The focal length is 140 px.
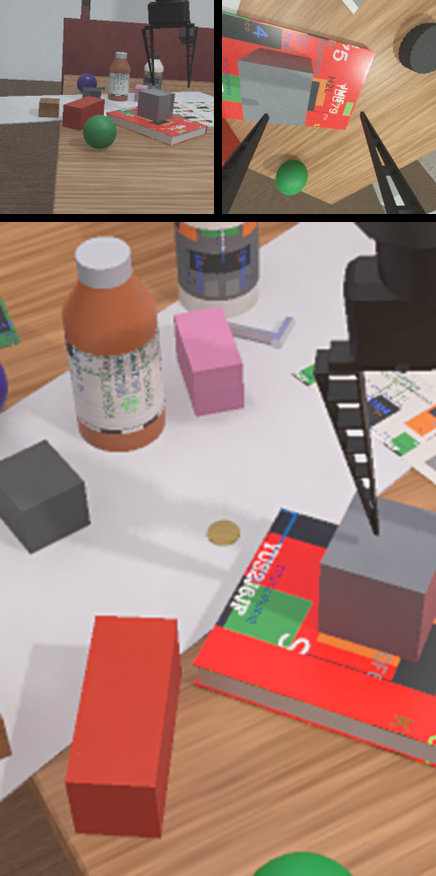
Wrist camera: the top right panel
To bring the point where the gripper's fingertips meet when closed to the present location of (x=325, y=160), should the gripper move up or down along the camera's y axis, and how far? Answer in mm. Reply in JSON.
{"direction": "down", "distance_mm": 103}

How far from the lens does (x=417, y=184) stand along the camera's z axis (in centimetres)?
222.7

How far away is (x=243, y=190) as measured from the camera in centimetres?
166.4

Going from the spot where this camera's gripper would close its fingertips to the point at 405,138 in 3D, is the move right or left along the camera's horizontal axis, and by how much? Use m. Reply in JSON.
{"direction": "right", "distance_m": 0.167}

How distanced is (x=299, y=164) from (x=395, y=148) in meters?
0.20

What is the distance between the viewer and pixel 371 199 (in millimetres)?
2299

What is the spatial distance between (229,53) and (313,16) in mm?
95

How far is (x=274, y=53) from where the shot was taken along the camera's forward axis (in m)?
0.13

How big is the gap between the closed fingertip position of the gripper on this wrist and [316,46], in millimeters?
81

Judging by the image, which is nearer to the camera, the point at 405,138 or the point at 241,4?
the point at 241,4

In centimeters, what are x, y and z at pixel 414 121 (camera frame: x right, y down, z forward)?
(16.1, 2.7, 25.5)

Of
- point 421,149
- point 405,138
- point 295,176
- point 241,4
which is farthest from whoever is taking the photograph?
point 421,149

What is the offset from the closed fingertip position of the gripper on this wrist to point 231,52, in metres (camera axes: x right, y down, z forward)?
(-0.087, -0.061, 0.031)

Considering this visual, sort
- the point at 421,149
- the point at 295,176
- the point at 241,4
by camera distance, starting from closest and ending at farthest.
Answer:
the point at 241,4
the point at 295,176
the point at 421,149

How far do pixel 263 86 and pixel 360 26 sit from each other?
0.13m

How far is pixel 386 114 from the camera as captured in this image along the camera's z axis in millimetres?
236

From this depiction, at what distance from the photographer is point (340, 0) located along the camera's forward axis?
142 mm

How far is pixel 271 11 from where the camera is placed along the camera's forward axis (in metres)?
0.14

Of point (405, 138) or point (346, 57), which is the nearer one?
point (346, 57)

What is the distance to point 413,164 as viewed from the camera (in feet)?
6.18

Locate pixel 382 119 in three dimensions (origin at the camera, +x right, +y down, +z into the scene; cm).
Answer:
(9.5, 2.3, 24.1)

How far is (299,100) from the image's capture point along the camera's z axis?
0.12m

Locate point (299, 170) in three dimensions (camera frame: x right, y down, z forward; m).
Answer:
(-0.051, 0.108, 0.231)

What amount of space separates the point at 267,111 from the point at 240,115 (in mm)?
84

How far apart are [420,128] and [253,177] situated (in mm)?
1833

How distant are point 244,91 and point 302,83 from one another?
45mm
